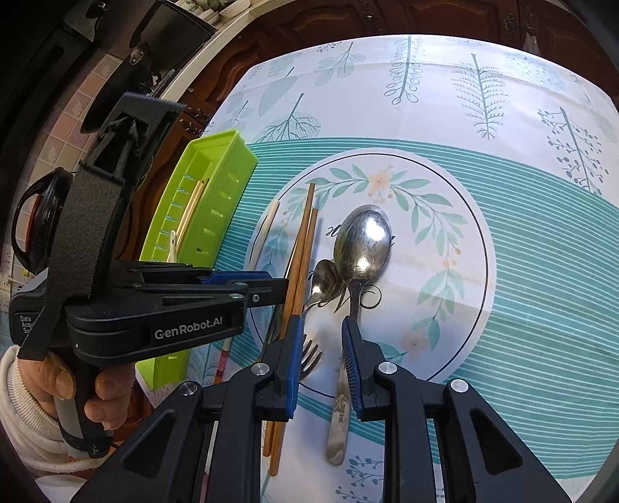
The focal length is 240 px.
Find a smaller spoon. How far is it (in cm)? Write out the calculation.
Position in the image: (323, 281)
Opposite edges: (322, 303), (331, 260)
Size in pixels = √((331 - 322)² + (303 - 260)²) = 44 px
Physical size ≈ 3.1 cm
Depth = focal length · physical size / size in pixels = 240 · 3.1 / 44 = 16.9 cm
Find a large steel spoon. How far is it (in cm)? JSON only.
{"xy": [362, 248], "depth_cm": 15.7}
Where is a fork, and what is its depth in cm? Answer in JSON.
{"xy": [312, 350], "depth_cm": 16.8}
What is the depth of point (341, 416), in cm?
14.2
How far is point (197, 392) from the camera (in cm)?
6.3
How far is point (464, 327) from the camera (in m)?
0.127
